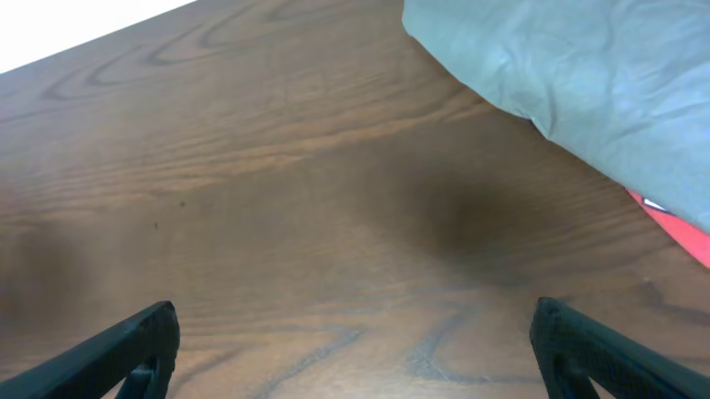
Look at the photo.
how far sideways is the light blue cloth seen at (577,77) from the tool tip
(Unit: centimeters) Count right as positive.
18.7
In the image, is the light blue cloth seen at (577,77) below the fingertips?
no
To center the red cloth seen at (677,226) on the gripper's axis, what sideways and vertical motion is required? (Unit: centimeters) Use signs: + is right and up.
23.6, -5.6
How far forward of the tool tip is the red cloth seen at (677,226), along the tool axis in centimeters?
15.8
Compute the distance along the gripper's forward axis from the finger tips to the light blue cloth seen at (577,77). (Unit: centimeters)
24.3
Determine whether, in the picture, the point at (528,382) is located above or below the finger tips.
below
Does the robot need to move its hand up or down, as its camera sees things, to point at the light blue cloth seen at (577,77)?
up
